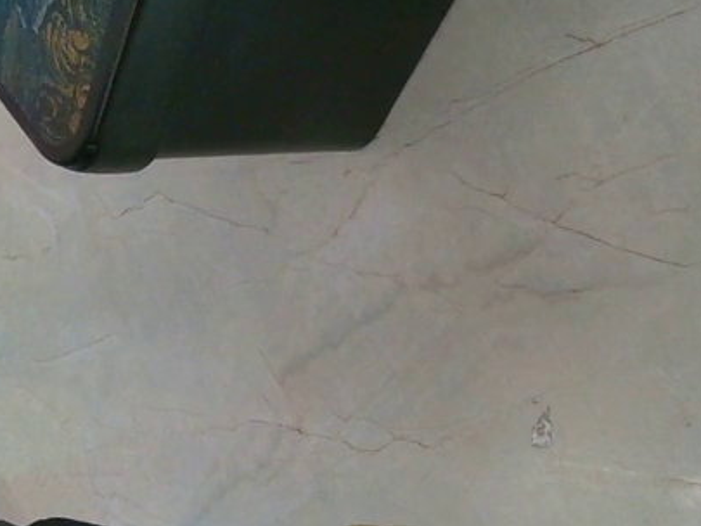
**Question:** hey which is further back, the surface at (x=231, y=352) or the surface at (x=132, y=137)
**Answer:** surface at (x=231, y=352)

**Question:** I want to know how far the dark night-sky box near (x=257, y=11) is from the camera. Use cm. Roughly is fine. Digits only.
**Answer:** 13

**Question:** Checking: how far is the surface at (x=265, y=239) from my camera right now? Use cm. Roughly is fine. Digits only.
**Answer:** 22

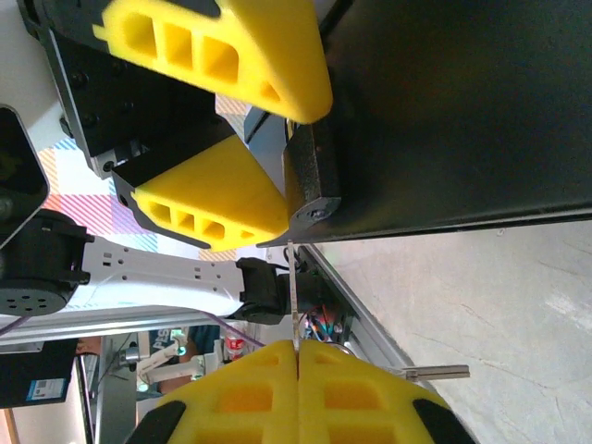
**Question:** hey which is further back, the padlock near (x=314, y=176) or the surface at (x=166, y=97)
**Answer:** surface at (x=166, y=97)

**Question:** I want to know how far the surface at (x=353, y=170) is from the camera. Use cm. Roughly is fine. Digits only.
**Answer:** 11

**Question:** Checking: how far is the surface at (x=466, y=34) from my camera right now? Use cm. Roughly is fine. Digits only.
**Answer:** 7

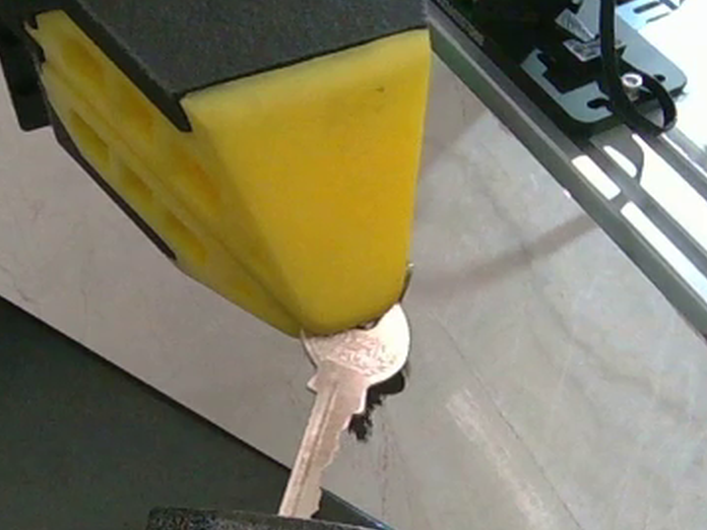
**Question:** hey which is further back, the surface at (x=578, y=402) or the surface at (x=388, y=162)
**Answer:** surface at (x=578, y=402)

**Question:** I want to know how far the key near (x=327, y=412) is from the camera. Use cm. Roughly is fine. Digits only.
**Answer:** 11

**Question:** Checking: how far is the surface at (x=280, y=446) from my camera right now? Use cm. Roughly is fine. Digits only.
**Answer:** 29

